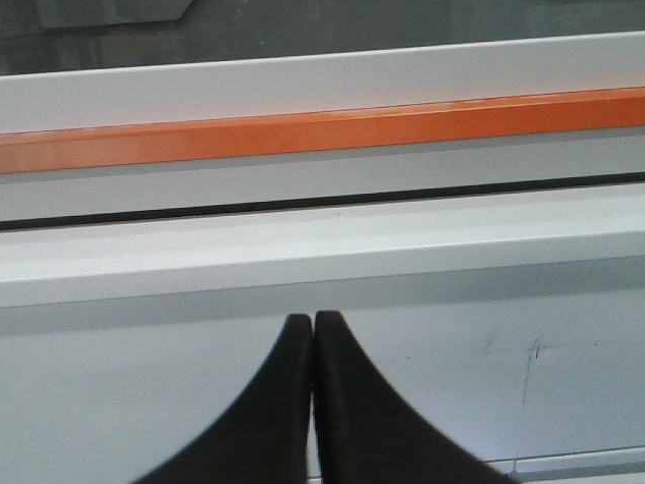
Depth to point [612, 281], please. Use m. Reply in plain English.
The distance from the camera to point [612, 281] is 0.348 m.
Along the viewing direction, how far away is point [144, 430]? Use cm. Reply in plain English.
From the viewpoint of this photo, point [144, 430] is 37.6 cm away.
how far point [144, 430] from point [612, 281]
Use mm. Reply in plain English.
Point [144, 430] and point [612, 281] are 347 mm apart.
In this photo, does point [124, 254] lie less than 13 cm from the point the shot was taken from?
No.
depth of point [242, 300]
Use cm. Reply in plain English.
The estimated depth of point [242, 300] from the camera is 32.9 cm.
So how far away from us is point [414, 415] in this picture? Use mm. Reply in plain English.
The range from the camera to point [414, 415] is 76 mm.
